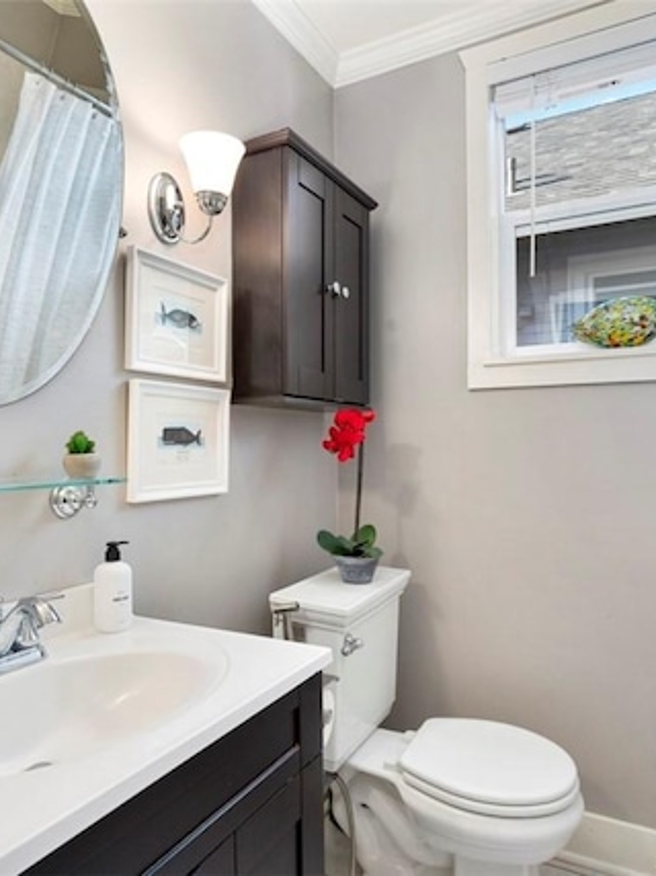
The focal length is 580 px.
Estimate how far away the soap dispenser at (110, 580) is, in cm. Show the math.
Endpoints: (113, 540), (112, 632)
Actual span ≈ 16.8 cm
Span in the image = √((113 − 112)² + (632 − 540)²) = 92 px
Depth = focal length × actual span ÷ span in the image = 580 × 16.8 ÷ 92 = 105.9 cm
